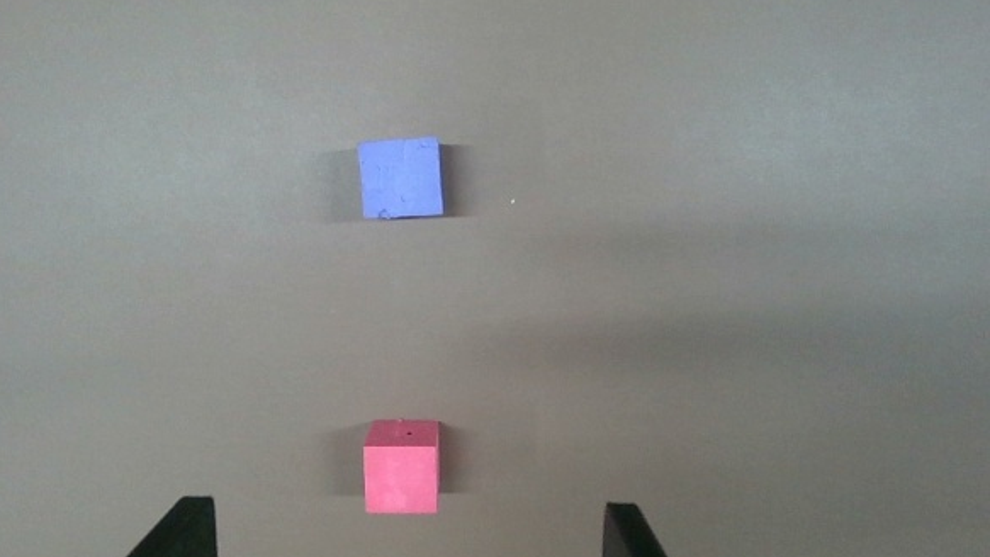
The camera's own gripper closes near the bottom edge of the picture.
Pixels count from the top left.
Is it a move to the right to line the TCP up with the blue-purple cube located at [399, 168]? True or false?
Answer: false
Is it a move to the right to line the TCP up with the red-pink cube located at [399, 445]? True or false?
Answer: false
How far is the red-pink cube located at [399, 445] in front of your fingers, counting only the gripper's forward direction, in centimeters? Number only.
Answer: 37.1
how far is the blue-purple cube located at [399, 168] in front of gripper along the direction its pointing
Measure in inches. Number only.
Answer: 13.9
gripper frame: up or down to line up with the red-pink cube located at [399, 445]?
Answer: down
